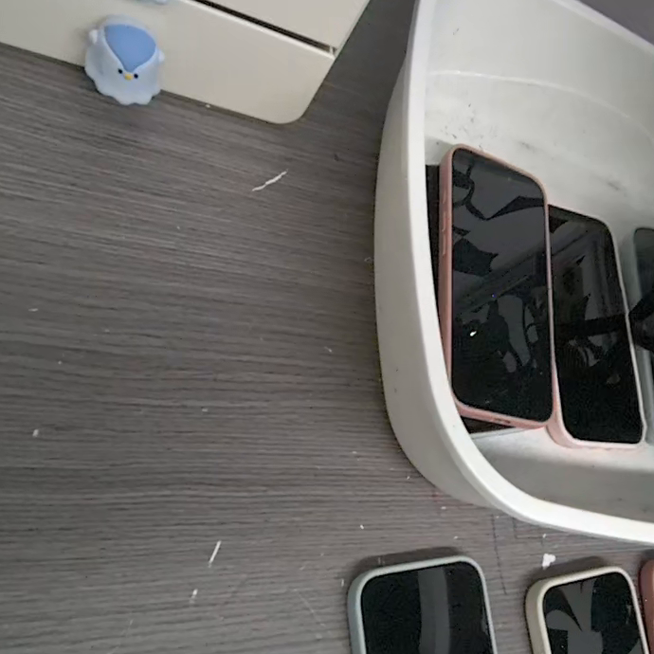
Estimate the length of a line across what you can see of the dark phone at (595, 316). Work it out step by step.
Actual size ≈ 14.4 cm
Endpoints: (592, 218), (599, 442)
Size in the image = sqrt((599 - 592)^2 + (442 - 218)^2) = 224 px
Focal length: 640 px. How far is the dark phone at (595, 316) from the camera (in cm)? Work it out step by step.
Distance = focal length * actual size / size in the image = 640 * 14.4 / 224 = 41.1 cm
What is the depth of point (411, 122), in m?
0.27
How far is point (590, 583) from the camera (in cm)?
35.3
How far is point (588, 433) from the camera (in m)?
0.37
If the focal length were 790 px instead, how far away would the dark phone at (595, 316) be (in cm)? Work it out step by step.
Distance = focal length * actual size / size in the image = 790 * 14.4 / 224 = 50.8 cm
